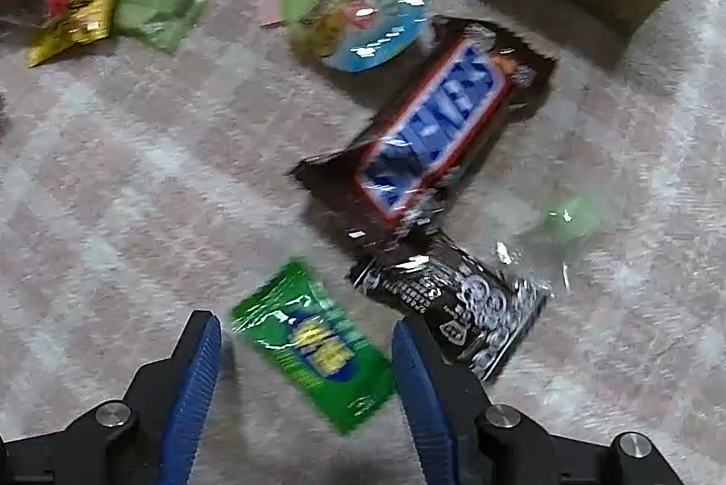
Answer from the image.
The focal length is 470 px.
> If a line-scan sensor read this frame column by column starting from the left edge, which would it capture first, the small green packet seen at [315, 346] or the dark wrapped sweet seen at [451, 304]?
The small green packet.
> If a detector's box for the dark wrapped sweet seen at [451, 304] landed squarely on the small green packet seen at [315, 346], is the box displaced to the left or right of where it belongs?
Left.
